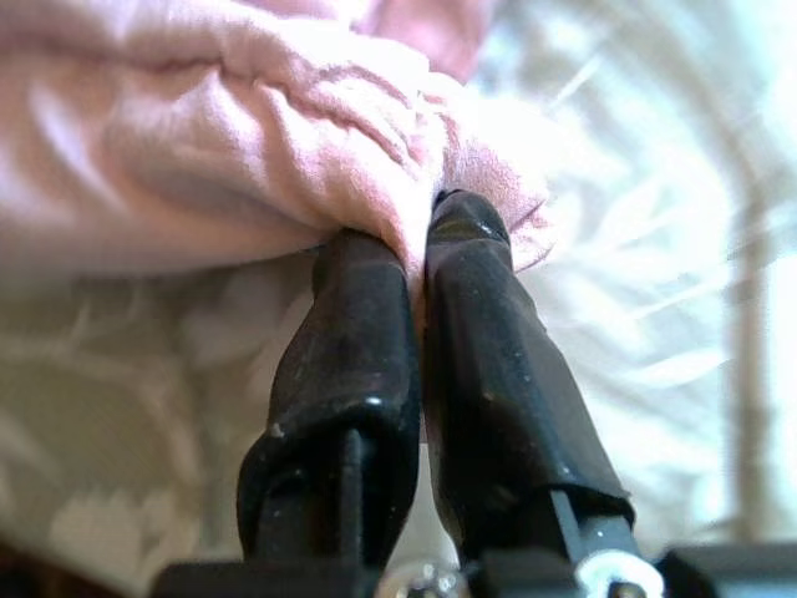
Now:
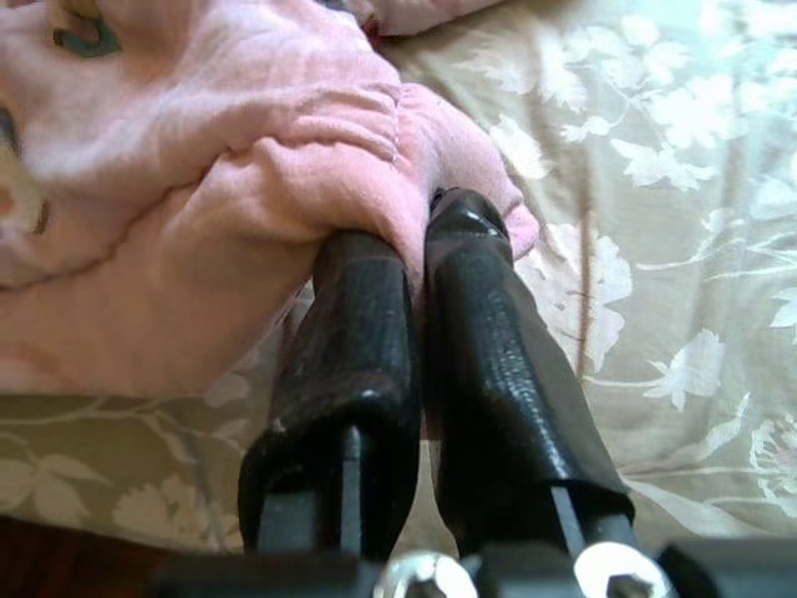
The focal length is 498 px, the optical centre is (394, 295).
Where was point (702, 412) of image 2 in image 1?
out of view
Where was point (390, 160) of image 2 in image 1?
moved
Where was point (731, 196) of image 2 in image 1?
out of view
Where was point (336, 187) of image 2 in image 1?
moved
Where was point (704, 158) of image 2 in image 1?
out of view
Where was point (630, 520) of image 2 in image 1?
on the gripper
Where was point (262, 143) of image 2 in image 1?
moved
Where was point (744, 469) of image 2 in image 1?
out of view
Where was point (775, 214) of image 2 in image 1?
out of view
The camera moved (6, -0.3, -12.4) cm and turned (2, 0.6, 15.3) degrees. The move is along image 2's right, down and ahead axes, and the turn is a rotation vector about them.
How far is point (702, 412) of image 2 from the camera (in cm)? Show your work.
Same point in image 1: out of view, so can't triangulate
Depth: about 28.8 cm
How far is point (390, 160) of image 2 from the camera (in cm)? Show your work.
Same point in image 1: it moved, so can't triangulate
Depth: about 8.2 cm
